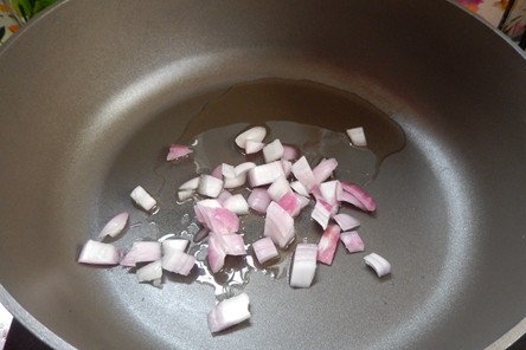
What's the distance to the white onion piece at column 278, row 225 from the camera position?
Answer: 15.0 in.
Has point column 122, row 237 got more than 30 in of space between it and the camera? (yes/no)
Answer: No.
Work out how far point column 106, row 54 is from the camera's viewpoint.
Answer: 16.3 in.
